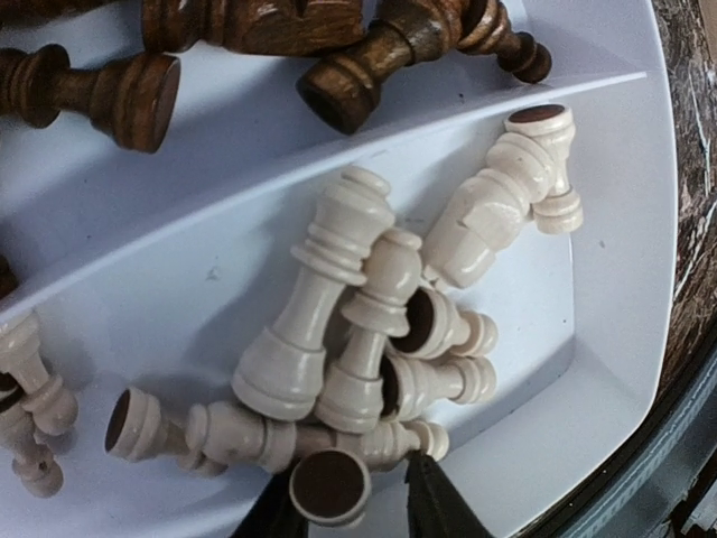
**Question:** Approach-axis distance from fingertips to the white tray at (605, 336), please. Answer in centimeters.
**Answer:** 2.4 cm.

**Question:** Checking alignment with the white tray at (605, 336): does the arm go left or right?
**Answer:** Right.

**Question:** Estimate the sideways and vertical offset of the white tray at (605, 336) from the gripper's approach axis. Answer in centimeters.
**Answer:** 8.0 cm to the right; 2.5 cm up.

